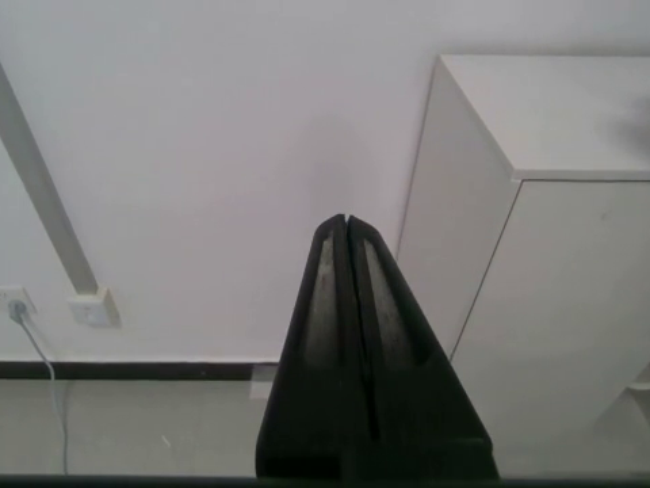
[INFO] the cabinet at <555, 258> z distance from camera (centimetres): 37.5
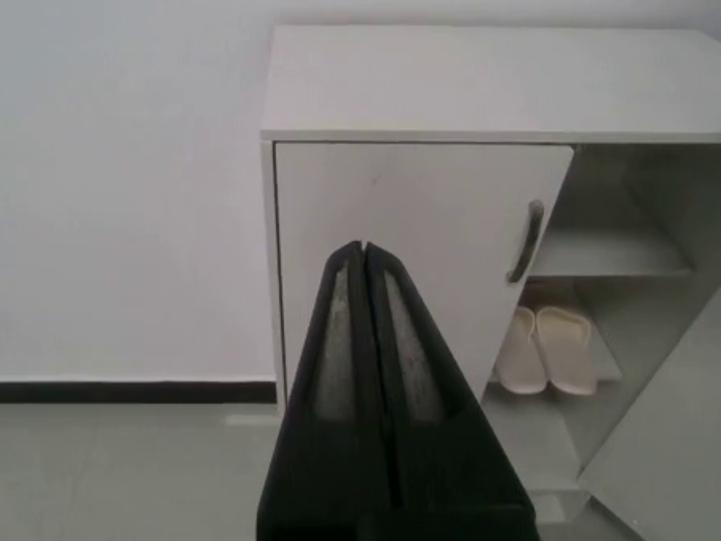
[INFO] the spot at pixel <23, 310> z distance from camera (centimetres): 83.1
